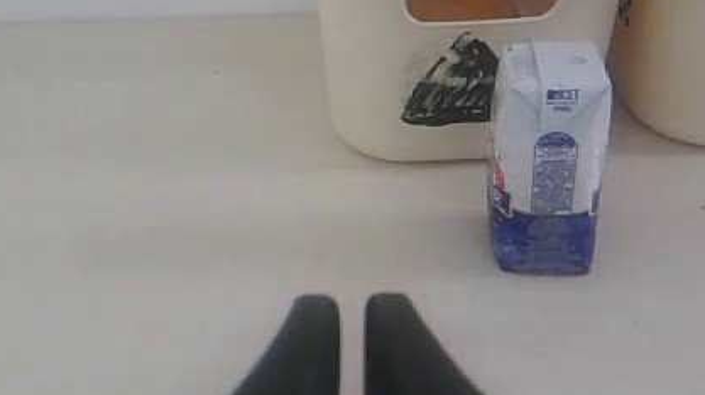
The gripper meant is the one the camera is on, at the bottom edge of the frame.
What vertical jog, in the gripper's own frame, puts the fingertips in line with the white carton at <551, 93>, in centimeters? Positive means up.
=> -2.3
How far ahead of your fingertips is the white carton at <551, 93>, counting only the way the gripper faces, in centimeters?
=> 23.3
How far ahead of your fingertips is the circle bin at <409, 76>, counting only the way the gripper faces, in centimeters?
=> 33.3
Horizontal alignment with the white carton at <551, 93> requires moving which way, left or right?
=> right
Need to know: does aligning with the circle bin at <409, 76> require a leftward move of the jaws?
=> no
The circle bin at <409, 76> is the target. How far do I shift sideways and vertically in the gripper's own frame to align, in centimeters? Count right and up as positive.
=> [2.8, -4.2]
